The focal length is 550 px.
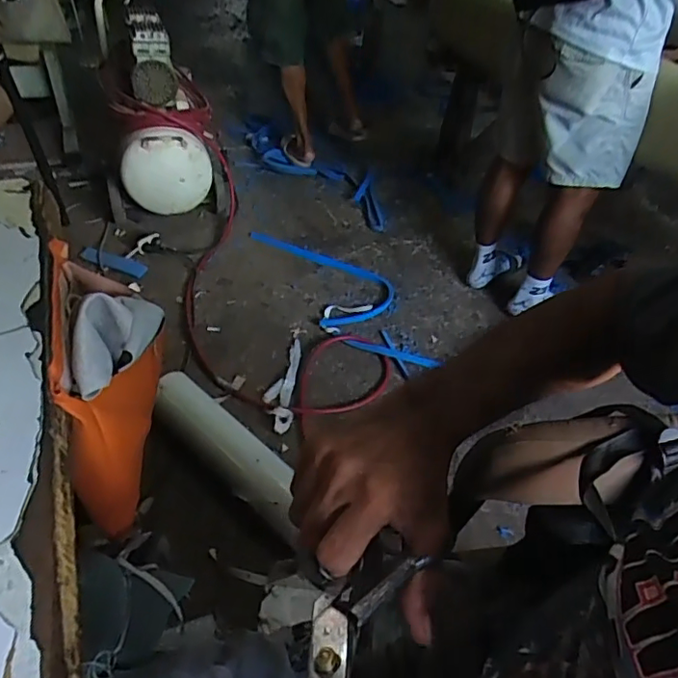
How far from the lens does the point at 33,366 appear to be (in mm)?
396

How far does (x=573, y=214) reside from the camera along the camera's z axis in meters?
1.442

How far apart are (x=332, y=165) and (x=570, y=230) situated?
101.7 cm

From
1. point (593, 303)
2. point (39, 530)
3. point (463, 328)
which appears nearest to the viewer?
point (39, 530)

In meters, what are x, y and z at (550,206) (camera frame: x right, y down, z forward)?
(0.570, -0.357, 1.498)

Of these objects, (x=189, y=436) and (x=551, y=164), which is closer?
(x=189, y=436)

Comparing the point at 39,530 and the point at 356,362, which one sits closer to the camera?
the point at 39,530

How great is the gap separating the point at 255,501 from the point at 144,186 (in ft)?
3.550

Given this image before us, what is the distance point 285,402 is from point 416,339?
447 millimetres

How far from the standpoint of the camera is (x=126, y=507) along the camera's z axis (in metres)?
0.513

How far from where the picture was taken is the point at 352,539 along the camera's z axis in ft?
1.013

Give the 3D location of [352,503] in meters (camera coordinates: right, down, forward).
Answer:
(0.008, 0.093, 0.314)

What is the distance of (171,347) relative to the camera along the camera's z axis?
149.0 centimetres

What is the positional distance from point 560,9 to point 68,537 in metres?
1.364

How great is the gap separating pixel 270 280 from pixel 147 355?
1232 millimetres

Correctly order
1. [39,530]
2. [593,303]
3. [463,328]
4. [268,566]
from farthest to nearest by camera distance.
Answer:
[463,328]
[268,566]
[593,303]
[39,530]

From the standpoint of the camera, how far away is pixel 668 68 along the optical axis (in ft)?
4.472

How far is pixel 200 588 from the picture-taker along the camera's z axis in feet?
3.397

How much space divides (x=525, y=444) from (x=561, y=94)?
39.96 inches

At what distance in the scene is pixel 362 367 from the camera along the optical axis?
1473mm

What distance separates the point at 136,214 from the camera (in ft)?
5.947

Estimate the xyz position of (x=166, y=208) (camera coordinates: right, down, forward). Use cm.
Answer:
(-55.3, -41.8, 178.3)

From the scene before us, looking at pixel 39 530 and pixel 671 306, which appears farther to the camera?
pixel 671 306
